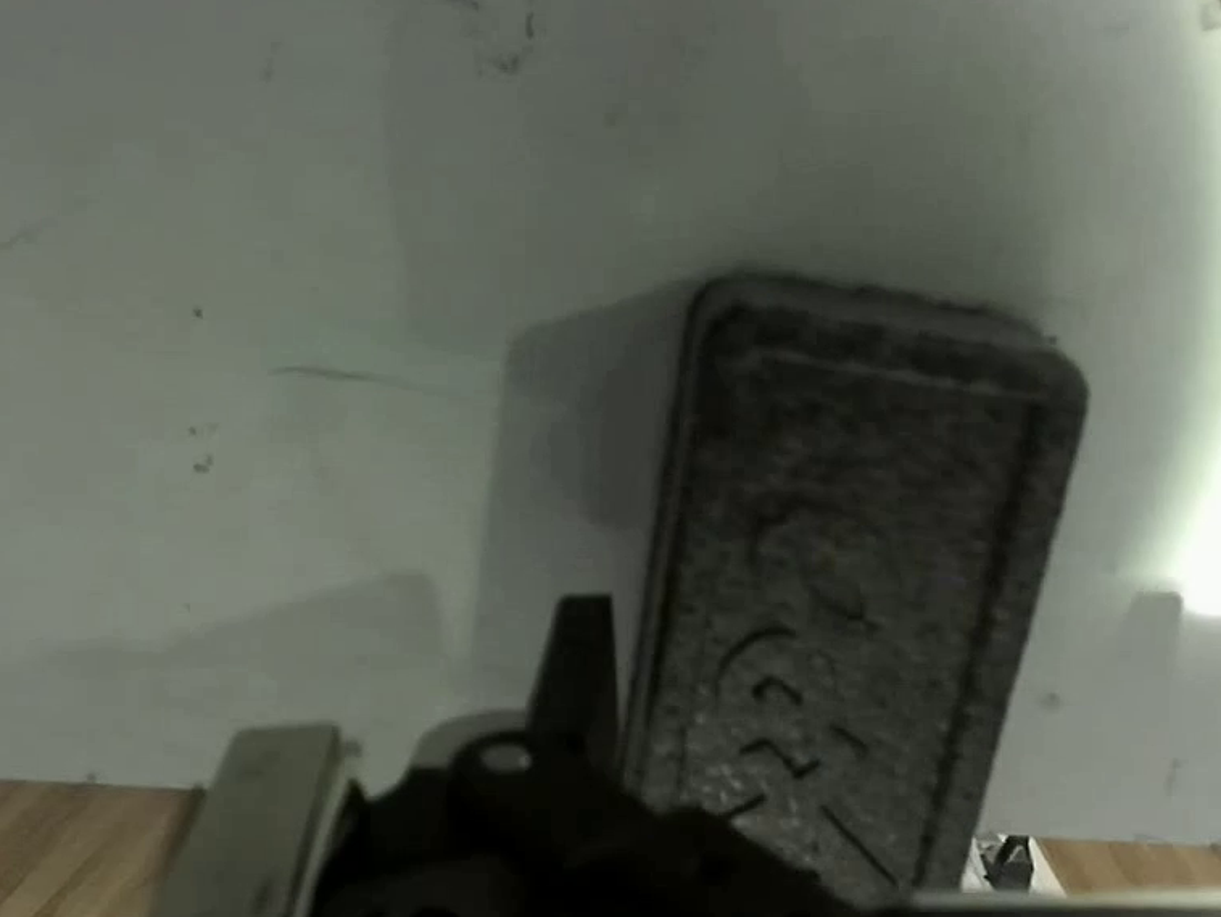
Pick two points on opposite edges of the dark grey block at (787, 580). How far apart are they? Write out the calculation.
Physical span ≈ 5.3 cm
Edges: (654, 556), (1028, 626)
Apparent span = √((1028 - 654)² + (626 - 556)²) = 380 px
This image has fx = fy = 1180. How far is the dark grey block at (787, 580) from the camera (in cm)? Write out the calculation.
Distance = focal length · physical span / apparent span = 1180 · 5.3 / 380 = 16.5 cm
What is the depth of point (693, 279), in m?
0.172
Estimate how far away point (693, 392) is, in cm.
16.0
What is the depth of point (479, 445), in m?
0.178
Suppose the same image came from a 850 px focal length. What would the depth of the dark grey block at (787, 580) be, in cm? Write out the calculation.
Distance = focal length · physical span / apparent span = 850 · 5.3 / 380 = 11.9 cm
